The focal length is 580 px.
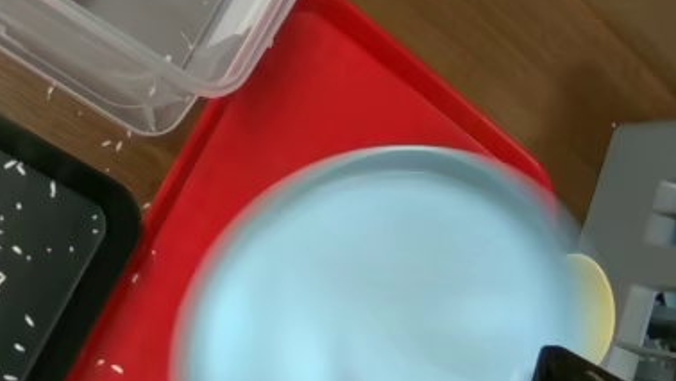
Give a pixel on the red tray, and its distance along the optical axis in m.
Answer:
(376, 81), 0.424 m

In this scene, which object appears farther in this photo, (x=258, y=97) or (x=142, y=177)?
(x=258, y=97)

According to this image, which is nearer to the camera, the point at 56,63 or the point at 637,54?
the point at 56,63

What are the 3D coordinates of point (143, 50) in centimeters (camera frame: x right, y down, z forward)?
(-8.3, -6.0, 23.7)

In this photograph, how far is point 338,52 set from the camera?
40.7cm

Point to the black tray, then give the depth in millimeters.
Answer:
(77, 213), 305 millimeters

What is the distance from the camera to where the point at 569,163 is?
0.539m

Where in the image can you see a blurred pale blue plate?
(369, 322)

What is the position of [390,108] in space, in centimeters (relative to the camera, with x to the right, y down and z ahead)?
(3.7, -6.0, 43.0)

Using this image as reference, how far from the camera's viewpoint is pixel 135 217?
29.4 cm

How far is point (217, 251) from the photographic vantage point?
1.148ft

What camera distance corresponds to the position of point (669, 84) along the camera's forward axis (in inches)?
24.78

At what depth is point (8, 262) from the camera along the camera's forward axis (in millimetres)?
284

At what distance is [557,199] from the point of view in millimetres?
526

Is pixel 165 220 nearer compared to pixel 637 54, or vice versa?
pixel 165 220

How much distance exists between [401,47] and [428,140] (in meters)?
0.073

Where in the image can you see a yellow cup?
[596, 303]

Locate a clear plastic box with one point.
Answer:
(215,18)

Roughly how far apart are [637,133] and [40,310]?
0.513 m

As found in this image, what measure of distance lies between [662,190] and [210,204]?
0.377 m

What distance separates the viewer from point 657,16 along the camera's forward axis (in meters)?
0.562

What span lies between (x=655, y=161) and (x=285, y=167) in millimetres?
335
